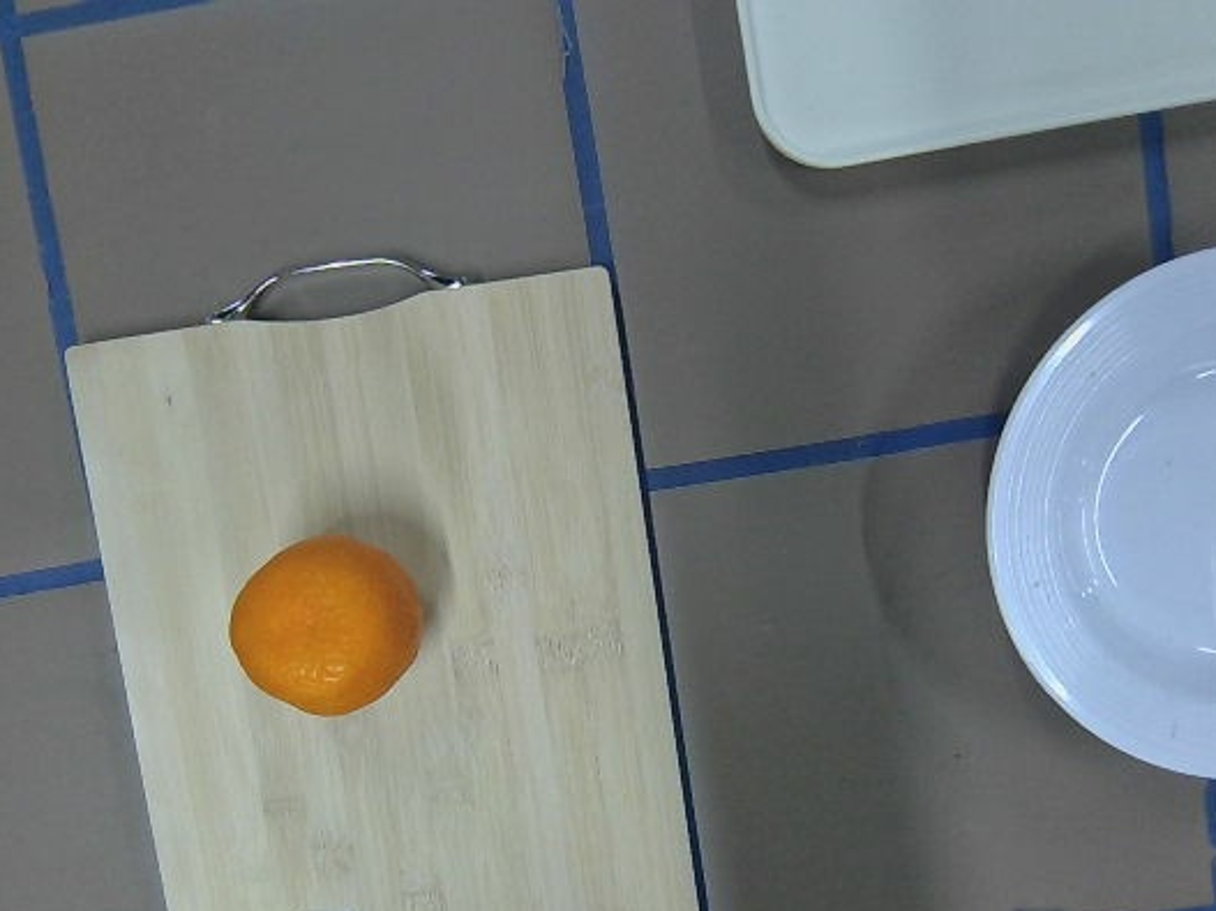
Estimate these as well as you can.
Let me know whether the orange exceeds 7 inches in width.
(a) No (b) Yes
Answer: a
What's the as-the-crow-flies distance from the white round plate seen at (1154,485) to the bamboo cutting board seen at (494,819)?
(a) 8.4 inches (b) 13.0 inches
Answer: b
